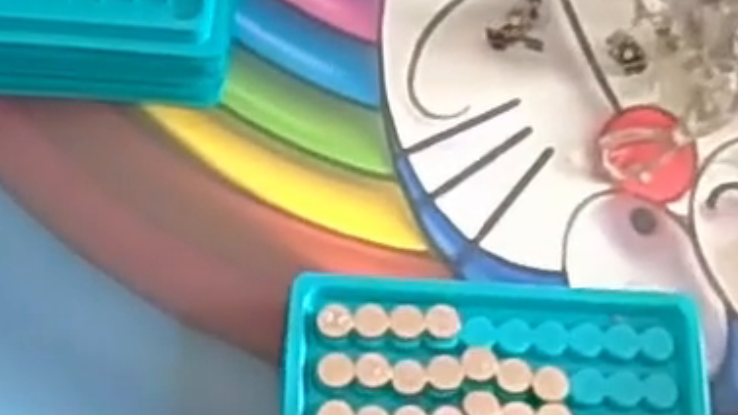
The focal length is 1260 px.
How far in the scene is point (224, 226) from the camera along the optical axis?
0.43 metres

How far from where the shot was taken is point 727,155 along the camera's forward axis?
0.46 m

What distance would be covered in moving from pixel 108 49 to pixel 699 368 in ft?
0.74

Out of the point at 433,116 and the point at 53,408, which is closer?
the point at 53,408

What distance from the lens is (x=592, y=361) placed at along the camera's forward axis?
414mm

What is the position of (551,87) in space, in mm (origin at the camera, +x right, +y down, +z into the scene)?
(67, -44, 472)

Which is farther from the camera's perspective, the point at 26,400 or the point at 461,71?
the point at 461,71

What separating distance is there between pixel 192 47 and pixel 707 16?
0.19 metres

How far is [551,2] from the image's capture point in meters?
0.48

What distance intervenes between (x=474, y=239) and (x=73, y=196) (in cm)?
14.2

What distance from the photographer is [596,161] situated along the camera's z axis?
1.509 feet

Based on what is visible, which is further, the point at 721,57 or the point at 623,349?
the point at 721,57

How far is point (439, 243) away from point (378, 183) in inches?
1.23

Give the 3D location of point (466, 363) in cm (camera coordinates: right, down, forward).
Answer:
(3.1, 4.9, 40.4)

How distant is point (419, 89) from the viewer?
46.8 cm

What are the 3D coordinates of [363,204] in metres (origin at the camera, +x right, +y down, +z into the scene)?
(-0.002, -0.001, 0.447)

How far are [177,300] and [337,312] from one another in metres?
0.06

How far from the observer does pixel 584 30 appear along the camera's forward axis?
0.48m

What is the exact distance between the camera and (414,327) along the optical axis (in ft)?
1.34

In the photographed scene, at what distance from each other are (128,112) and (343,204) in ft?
0.28

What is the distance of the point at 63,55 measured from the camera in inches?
17.27
